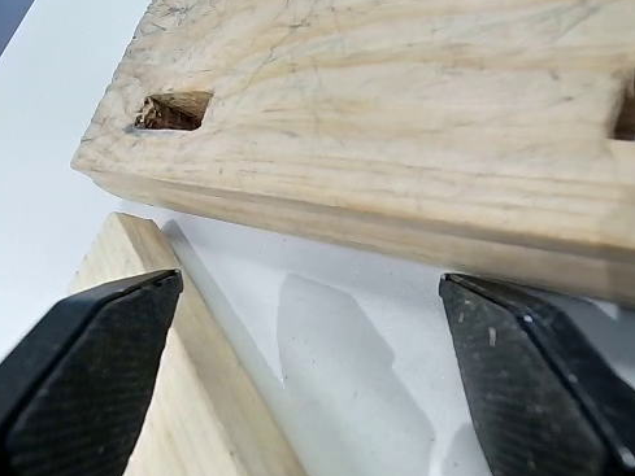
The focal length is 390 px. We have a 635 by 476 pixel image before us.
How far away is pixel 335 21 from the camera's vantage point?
110mm

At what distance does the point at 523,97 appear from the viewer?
0.074 m

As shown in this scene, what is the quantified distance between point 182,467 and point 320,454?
34 millimetres

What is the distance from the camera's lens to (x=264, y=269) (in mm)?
129

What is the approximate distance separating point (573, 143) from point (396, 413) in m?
0.067

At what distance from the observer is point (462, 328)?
7.9 centimetres

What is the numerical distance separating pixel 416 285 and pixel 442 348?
0.017 meters

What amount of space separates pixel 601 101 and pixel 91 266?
0.462 feet

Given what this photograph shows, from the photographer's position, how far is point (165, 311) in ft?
0.291

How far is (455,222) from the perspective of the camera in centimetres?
7.2

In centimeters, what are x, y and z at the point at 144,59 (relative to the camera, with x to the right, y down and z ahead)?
(-6.5, -6.8, 15.5)

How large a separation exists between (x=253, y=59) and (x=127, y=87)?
6.1 centimetres

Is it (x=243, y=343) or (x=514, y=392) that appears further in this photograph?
(x=243, y=343)

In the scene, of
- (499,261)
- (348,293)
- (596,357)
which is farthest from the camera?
(348,293)

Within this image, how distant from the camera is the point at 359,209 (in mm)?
84

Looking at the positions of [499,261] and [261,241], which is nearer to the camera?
[499,261]

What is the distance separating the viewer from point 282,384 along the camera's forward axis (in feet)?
0.359

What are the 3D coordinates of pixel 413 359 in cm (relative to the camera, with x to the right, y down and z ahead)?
(2.4, 3.0, 9.5)

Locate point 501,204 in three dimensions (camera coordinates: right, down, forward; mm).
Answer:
(32, -6, 69)

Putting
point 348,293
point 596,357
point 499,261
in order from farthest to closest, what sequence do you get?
point 348,293
point 499,261
point 596,357

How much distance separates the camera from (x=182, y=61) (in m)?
0.140

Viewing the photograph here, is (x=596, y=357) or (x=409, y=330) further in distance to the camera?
(x=409, y=330)

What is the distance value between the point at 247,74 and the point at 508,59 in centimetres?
7.3
